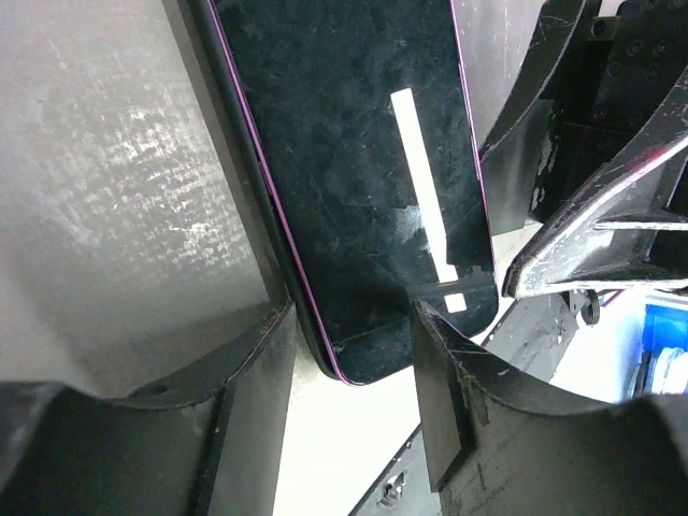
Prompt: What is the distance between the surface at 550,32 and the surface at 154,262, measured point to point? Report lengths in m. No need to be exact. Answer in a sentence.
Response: The distance from the surface at 550,32 to the surface at 154,262 is 0.18 m.

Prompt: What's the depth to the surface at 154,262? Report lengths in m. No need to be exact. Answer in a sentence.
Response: From the lens, the surface at 154,262 is about 0.12 m away.

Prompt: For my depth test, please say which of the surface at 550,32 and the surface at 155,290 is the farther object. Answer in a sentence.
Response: Of the surface at 550,32 and the surface at 155,290, the camera is farther from the surface at 550,32.

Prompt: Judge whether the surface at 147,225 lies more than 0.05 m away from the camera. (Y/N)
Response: Y

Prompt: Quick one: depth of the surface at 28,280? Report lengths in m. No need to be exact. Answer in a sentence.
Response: Measured from the camera, the surface at 28,280 is 0.10 m away.

